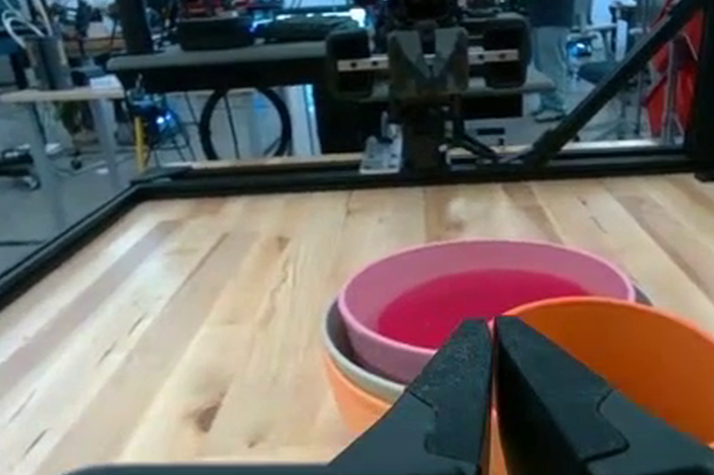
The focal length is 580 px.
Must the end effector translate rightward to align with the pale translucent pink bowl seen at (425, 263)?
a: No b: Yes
a: No
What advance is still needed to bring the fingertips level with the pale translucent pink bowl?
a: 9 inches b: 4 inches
a: 9 inches
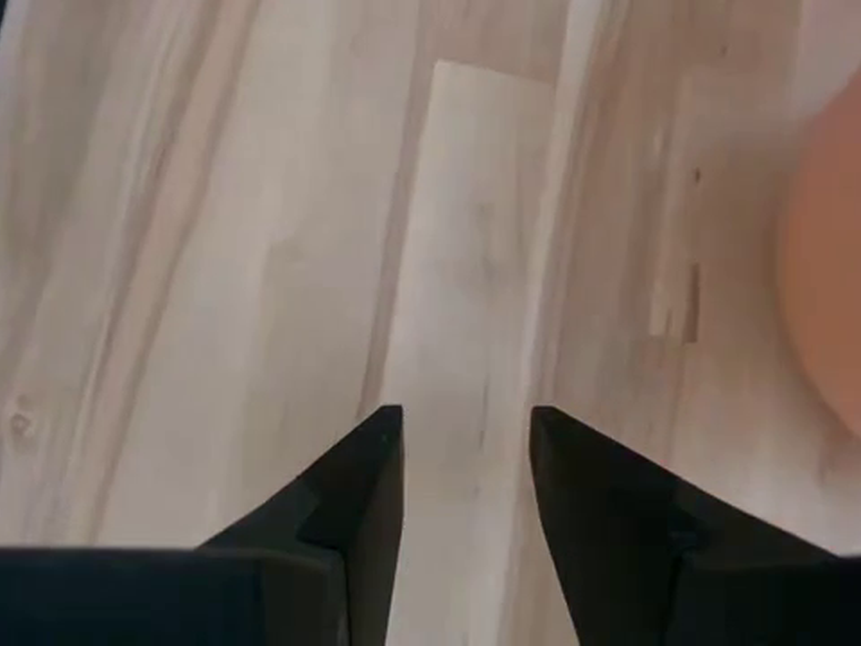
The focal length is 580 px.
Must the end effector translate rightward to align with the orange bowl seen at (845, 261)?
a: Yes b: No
a: Yes
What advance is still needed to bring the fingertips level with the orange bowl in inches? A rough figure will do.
2 inches
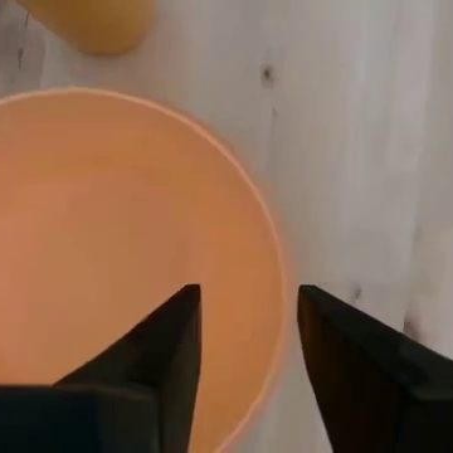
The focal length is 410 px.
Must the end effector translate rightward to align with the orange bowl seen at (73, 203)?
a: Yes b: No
b: No
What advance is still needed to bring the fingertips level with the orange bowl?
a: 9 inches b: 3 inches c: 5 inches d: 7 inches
c: 5 inches
